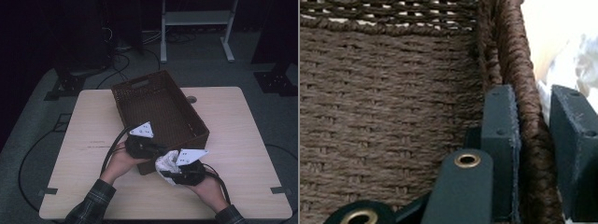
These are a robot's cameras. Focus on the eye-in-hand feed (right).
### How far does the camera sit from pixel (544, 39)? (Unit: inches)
11.3

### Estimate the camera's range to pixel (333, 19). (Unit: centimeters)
27.6

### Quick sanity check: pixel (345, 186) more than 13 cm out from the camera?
yes

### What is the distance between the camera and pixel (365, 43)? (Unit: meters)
0.268

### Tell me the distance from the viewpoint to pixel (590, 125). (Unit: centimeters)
7.3

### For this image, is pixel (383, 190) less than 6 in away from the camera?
no

